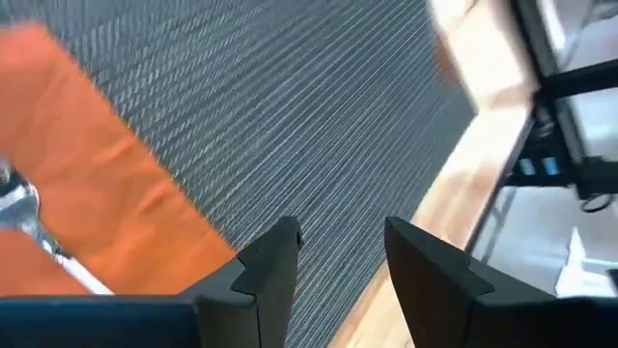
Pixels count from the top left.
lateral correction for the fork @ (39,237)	left
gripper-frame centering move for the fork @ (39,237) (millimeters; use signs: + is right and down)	[-161, 34]
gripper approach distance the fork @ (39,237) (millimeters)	52
